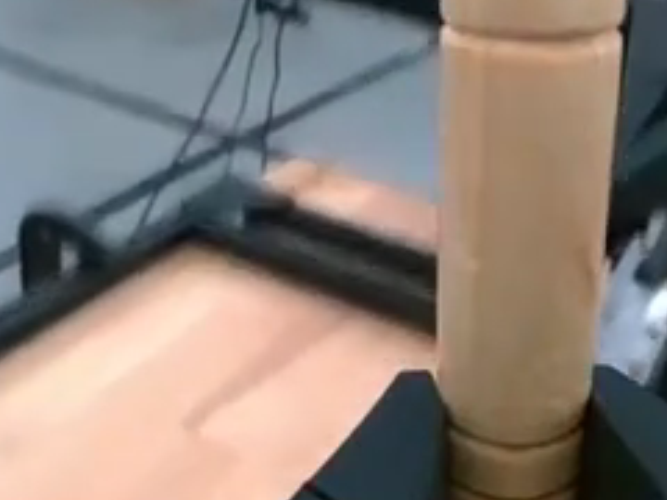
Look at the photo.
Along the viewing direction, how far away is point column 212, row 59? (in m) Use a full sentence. The z-distance from the camera to point column 212, row 59 is 3.637 m.
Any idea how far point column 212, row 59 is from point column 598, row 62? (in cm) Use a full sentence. The segment joining point column 212, row 59 and point column 598, row 62 has a length of 367.0 cm.
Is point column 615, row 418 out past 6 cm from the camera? yes
